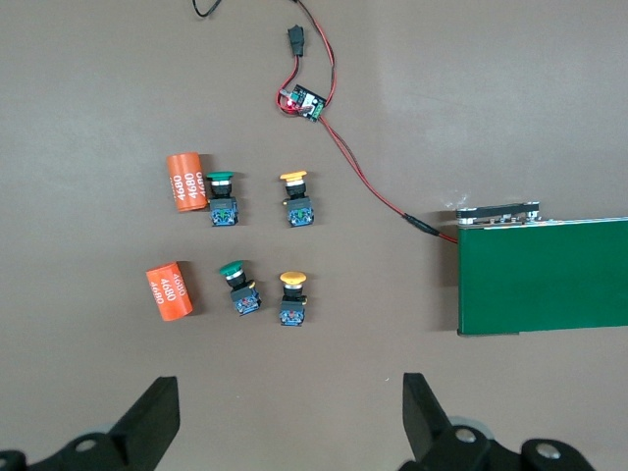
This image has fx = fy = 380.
Figure out the distance from the fingertips to the yellow-capped button at column 292, row 279. (in cm)
40.5 cm

Sideways, where's the green cap at column 234, row 267 compared to the fingertips, in cm?
left: 11.5 cm

Going 20 cm along the direction the fingers point: short of the green cap at column 234, row 267 still? Write 1 for yes and 0 for no.
1

